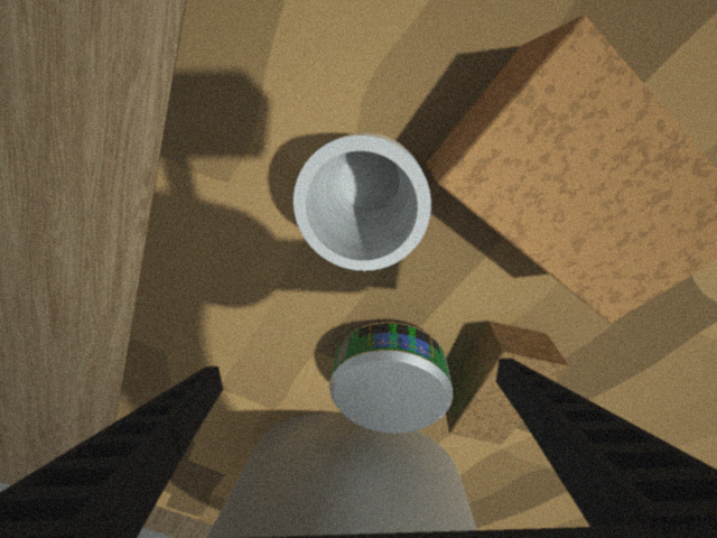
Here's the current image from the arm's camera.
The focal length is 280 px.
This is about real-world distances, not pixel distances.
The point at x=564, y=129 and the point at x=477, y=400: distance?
167 mm
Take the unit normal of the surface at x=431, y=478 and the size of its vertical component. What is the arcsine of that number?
8°
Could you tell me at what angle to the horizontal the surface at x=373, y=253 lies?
89°
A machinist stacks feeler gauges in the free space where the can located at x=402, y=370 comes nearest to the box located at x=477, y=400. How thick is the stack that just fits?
12 mm
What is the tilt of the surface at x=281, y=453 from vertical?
8°
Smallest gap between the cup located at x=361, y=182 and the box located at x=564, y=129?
4 mm
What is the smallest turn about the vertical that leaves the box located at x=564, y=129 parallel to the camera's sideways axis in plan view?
35°
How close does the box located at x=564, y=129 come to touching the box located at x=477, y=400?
45 mm
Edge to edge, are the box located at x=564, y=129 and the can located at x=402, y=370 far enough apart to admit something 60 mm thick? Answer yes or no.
yes
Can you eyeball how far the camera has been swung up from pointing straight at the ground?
31°
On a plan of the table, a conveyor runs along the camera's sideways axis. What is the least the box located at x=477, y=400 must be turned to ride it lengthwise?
79°
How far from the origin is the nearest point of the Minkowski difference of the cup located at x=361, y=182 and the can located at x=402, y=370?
71 mm
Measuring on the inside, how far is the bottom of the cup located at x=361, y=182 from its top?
50 mm
